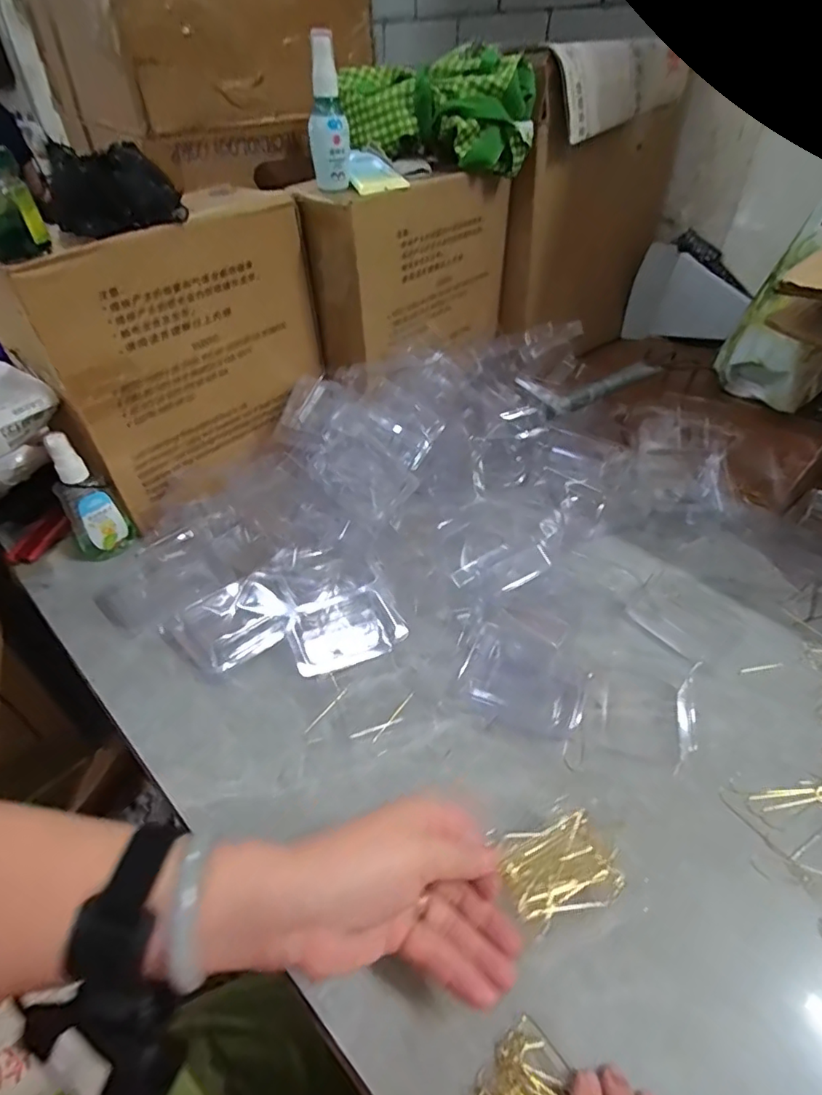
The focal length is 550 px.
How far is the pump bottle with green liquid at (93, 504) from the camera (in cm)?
52.3
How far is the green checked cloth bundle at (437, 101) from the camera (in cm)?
60.3
